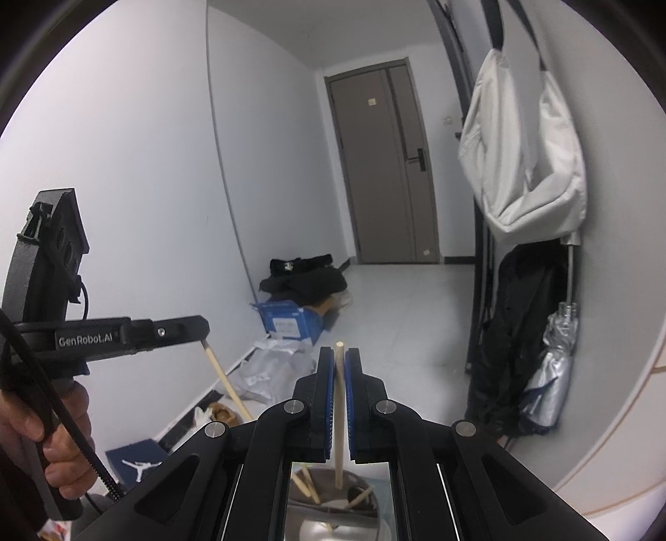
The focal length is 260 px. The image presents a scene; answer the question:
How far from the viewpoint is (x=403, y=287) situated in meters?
2.00

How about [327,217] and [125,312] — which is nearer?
[125,312]

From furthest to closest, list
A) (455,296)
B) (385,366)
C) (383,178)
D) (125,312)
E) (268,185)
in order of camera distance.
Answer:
(383,178), (455,296), (268,185), (385,366), (125,312)

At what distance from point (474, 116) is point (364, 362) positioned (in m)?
1.18

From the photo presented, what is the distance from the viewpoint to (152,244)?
841 millimetres

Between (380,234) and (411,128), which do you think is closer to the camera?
(411,128)

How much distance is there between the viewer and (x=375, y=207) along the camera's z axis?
2381 mm

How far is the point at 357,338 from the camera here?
1.48m

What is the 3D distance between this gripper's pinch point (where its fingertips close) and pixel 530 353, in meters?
0.36

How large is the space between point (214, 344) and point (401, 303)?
4.051ft

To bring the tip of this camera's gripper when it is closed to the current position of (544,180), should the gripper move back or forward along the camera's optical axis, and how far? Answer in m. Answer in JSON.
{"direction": "forward", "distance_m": 0.100}

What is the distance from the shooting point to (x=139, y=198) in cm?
75.6

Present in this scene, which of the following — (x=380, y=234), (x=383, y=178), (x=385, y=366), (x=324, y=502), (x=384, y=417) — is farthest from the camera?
(x=380, y=234)

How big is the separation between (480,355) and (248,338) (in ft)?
4.06

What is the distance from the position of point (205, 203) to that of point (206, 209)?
3.0cm

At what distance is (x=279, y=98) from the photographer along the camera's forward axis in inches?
59.55

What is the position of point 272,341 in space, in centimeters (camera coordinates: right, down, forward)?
(-37.5, 28.3, 136.5)

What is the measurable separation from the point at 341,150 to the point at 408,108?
2.540ft

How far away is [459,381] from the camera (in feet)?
3.30

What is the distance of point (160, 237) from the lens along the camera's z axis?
34.44 inches

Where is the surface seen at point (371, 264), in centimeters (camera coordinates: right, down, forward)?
(32.2, -26.4, 262.1)

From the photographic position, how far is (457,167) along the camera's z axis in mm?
1873

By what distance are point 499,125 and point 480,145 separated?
4.6 cm

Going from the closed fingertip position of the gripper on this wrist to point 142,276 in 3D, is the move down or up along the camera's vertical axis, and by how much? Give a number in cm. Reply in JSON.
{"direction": "up", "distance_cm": 9.3}

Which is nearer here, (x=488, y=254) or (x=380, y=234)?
(x=488, y=254)

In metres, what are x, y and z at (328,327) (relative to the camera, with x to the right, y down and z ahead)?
(-0.074, 0.239, 1.644)

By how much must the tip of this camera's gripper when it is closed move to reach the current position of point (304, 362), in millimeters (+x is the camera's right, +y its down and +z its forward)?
(-177, 315, 1082)
